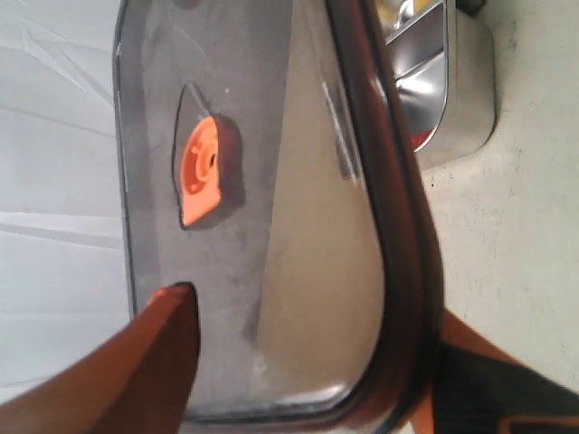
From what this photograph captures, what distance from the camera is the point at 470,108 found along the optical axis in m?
0.326

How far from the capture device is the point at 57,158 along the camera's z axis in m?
0.672

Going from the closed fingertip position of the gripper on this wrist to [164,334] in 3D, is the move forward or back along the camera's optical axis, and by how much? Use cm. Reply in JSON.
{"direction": "back", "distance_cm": 2.9}

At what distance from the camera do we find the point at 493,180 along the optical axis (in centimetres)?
33.9

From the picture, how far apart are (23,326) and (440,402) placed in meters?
0.706

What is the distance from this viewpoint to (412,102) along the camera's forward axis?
44.9 centimetres

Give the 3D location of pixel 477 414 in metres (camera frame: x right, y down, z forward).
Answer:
(0.029, 0.033, 0.069)

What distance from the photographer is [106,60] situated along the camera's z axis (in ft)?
2.319

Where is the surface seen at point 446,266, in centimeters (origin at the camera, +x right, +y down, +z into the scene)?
(13.0, 5.8, 36.9)

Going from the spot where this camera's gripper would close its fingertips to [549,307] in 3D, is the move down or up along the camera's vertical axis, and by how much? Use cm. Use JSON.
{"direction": "down", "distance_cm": 3.9}

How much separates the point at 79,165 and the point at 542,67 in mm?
621

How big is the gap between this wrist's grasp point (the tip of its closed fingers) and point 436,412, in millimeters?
44

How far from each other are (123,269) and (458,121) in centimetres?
56.9

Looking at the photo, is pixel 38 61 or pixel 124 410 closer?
pixel 124 410

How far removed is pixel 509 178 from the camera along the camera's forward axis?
1.072 feet

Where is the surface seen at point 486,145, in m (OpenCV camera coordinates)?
(0.154, -0.040, 0.350)

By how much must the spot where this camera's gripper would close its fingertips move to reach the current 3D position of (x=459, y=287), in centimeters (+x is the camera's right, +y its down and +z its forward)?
(13.3, 4.1, 23.5)

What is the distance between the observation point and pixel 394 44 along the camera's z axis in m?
0.411

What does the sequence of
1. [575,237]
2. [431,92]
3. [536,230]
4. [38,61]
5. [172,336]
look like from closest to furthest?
[172,336], [575,237], [536,230], [431,92], [38,61]

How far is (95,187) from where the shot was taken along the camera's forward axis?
2.276 ft

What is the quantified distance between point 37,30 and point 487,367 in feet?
2.520

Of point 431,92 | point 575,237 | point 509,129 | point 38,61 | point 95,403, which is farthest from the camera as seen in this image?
point 38,61

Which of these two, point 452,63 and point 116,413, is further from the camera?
point 452,63

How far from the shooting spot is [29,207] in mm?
653

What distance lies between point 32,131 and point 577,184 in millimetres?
677

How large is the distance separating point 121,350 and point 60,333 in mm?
678

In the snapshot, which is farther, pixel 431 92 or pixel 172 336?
pixel 431 92
